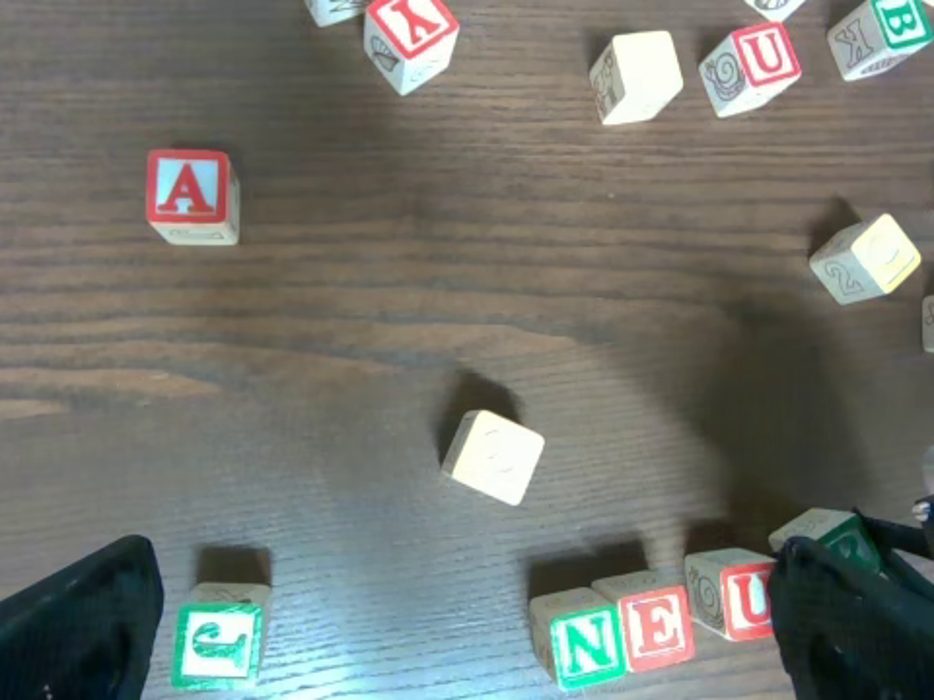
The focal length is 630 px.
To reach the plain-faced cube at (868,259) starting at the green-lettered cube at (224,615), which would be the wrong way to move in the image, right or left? left
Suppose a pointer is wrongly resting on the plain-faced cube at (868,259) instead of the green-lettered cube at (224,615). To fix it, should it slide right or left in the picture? left
